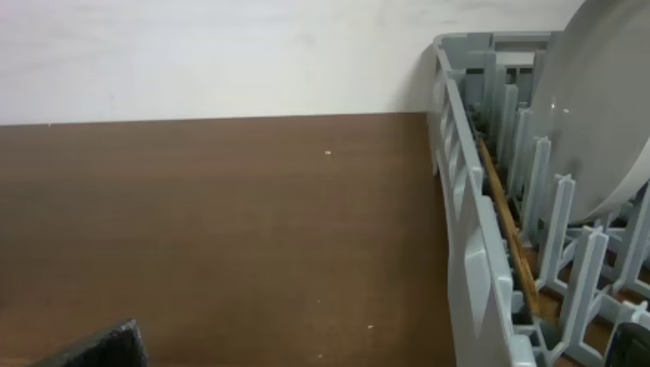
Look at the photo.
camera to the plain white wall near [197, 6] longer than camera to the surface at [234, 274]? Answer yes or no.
yes
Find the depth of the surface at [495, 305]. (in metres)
The camera is 0.194 metres from the surface at [495, 305].
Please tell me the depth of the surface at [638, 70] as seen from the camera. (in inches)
Its depth is about 12.0 inches.
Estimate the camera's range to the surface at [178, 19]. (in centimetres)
58.6 centimetres, roughly.
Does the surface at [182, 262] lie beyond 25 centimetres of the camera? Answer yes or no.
yes
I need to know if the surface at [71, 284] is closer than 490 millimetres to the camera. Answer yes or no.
yes
